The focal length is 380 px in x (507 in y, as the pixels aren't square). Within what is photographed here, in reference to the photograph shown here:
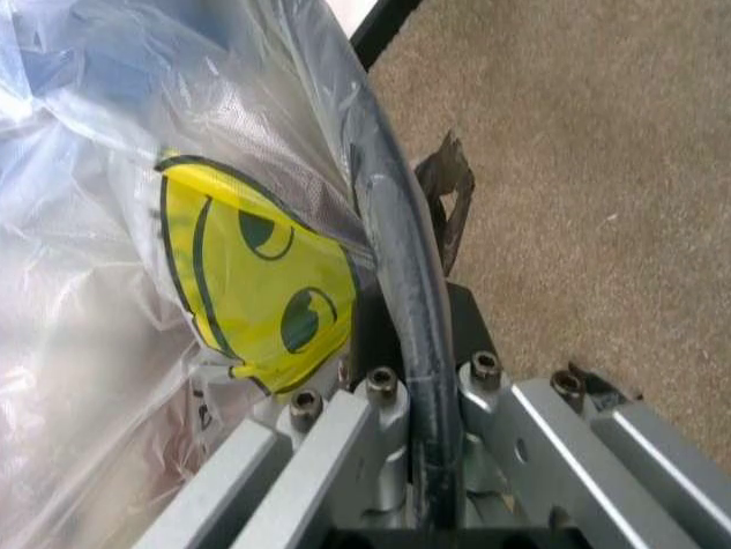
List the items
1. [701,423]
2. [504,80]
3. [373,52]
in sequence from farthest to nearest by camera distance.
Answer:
[373,52] → [504,80] → [701,423]

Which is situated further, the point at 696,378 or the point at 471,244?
the point at 471,244

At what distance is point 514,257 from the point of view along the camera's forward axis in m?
0.403

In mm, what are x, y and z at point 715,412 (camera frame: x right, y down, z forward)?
(297, 88, 317)

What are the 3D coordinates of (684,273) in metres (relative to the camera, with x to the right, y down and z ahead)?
(0.286, -0.001, 0.336)

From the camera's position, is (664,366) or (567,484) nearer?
(567,484)

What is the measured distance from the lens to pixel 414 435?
91 mm

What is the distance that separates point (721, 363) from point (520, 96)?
260 mm

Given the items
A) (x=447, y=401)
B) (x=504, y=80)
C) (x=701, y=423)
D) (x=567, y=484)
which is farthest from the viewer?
(x=504, y=80)

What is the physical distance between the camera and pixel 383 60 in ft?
1.611

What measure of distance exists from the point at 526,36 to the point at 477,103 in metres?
0.071

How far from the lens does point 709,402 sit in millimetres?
320

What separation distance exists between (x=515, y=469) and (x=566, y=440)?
16 mm

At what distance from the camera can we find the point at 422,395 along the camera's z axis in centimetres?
9.0

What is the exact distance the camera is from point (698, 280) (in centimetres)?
33.1

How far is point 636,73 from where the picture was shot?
36.3cm

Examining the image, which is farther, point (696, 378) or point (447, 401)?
point (696, 378)

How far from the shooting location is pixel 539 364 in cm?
38.1

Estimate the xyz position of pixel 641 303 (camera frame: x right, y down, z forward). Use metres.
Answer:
(0.257, 0.020, 0.348)

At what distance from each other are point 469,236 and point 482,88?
0.129m

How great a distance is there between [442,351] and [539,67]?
1.311ft

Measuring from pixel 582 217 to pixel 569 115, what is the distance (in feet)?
0.269

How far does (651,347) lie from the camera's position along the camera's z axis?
0.341 metres
